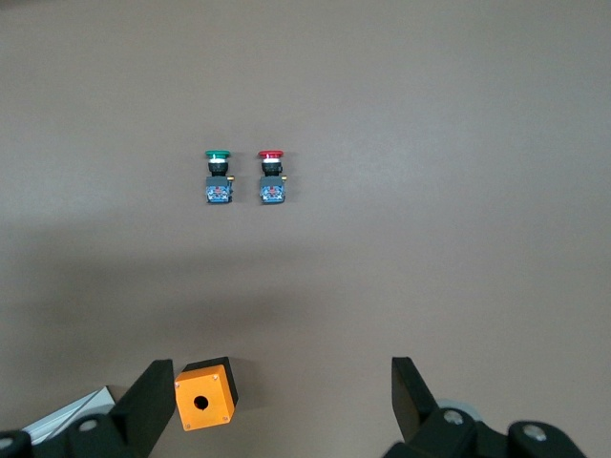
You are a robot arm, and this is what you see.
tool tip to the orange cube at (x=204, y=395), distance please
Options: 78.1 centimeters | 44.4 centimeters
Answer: 44.4 centimeters
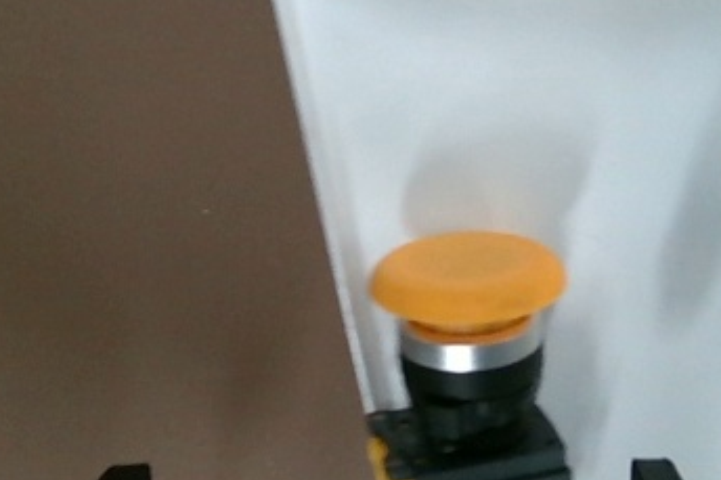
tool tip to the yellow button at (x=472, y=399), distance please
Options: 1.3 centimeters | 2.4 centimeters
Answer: 2.4 centimeters
